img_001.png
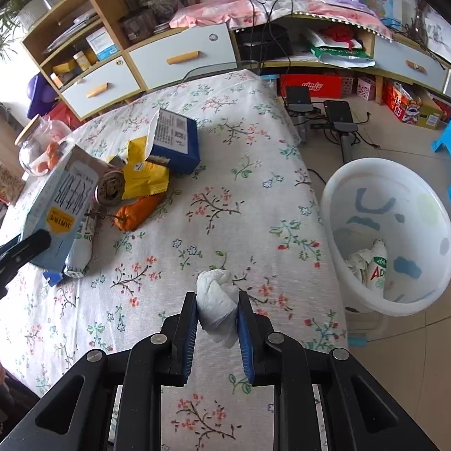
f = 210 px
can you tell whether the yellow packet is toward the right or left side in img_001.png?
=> Left
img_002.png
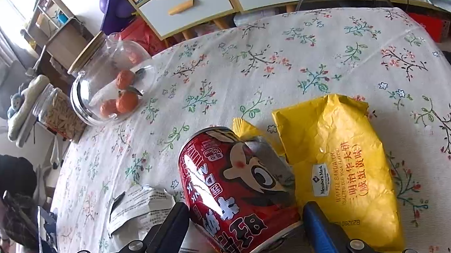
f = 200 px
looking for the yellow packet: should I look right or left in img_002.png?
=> Right
